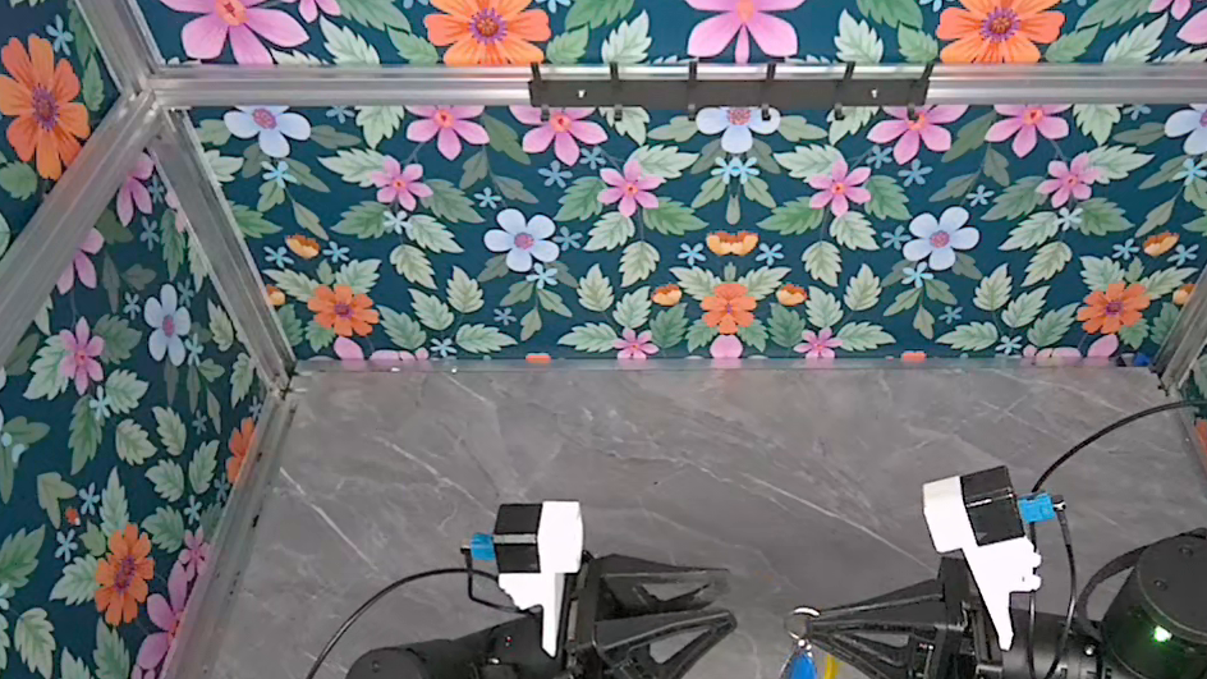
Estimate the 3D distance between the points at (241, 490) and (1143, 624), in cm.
105.0
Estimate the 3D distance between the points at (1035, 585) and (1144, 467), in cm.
72.1
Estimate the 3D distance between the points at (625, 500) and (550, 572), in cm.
57.8
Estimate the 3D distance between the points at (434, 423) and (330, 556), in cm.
21.4
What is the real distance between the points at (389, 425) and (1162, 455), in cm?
95.9
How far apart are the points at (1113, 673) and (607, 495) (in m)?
0.684
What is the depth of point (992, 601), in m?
0.496
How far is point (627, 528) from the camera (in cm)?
108.5
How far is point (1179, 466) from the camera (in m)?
1.136
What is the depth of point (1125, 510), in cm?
109.3
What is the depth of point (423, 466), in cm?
113.1
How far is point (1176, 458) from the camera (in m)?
1.141
